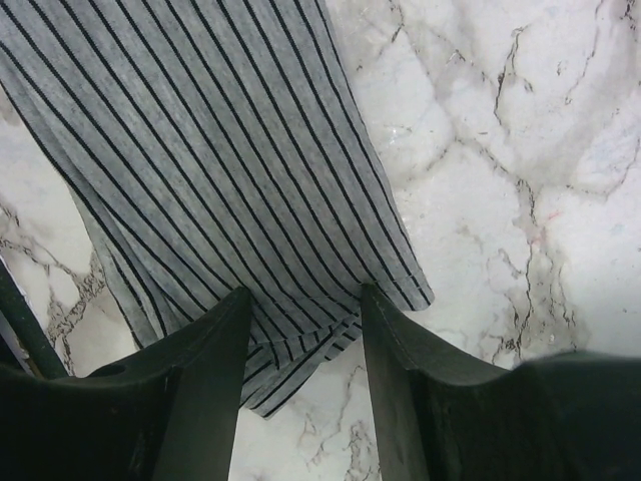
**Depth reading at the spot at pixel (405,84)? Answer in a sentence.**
Judging by eye, the spot at pixel (405,84) is 12.9 cm from the camera.

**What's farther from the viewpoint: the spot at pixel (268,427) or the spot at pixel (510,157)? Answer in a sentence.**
Between the spot at pixel (268,427) and the spot at pixel (510,157), the more distant from the lens is the spot at pixel (268,427).

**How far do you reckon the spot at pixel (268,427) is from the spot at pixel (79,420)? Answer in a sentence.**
Between the spot at pixel (268,427) and the spot at pixel (79,420), the distance is 14.8 cm.

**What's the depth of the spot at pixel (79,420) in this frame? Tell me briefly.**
The spot at pixel (79,420) sits 4.7 cm from the camera.

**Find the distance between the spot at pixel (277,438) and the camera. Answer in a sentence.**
The photo places the spot at pixel (277,438) at a depth of 18.3 cm.

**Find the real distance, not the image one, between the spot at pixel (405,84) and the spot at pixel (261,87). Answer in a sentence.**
The segment joining the spot at pixel (405,84) and the spot at pixel (261,87) has a length of 4.7 cm.

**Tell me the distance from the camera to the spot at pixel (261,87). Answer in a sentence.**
The range from the camera to the spot at pixel (261,87) is 12.7 cm.

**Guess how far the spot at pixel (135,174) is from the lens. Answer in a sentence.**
The scene depth at the spot at pixel (135,174) is 13.4 cm.

